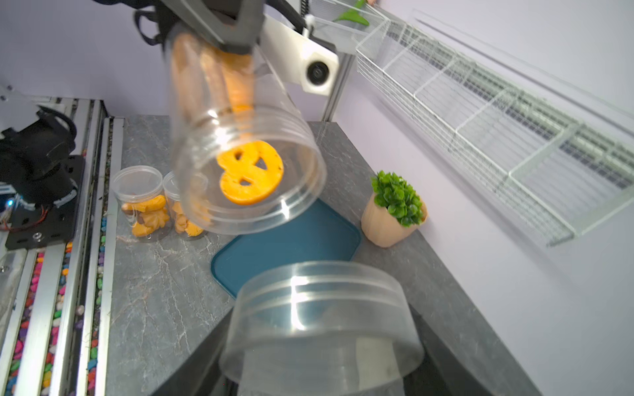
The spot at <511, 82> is 38.5 cm above the tabletop.
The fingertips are 33.1 cm off the tabletop.
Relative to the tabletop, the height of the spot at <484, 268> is 8.6 cm.
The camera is 43.0 cm above the tabletop.
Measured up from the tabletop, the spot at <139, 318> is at 0.0 cm.
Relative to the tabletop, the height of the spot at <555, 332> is 11.4 cm.
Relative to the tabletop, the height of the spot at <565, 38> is 46.9 cm.
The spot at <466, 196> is 16.9 cm above the tabletop.
